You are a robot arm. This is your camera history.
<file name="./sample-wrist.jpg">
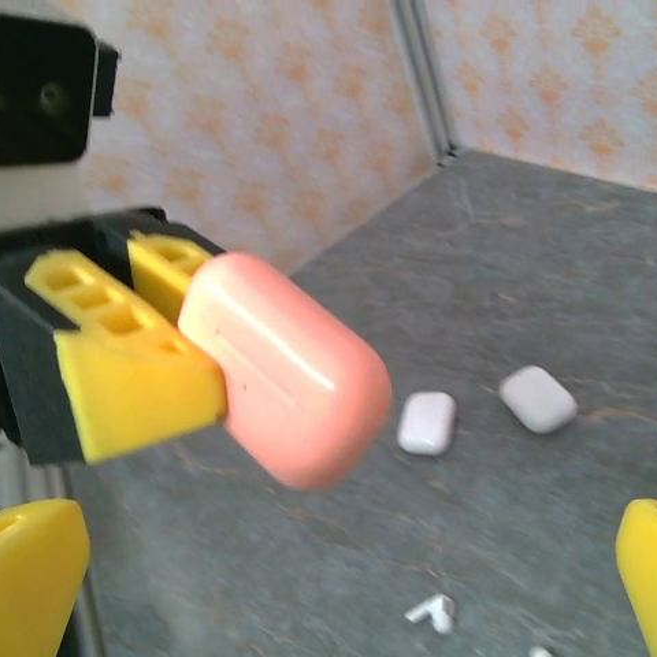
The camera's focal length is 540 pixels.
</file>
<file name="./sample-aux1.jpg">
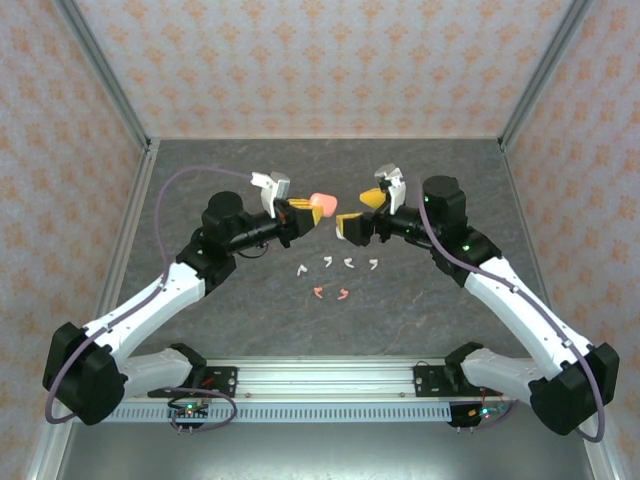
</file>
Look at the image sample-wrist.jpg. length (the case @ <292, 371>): 2 in
